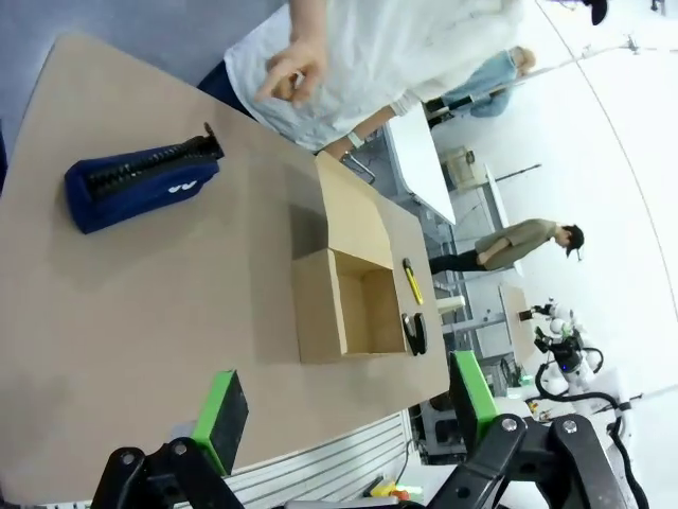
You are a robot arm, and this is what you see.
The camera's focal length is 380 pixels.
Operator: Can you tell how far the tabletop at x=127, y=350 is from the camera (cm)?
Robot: Around 38.8 cm.
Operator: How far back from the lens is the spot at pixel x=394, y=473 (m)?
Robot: Around 0.987 m.
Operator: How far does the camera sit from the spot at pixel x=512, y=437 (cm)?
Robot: Around 8.4 cm.
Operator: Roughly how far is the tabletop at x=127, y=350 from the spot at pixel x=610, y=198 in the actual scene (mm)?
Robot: Around 4529 mm.
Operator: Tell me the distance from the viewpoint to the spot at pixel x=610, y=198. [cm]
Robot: Around 345.6 cm.
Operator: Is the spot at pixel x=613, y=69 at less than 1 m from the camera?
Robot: No.
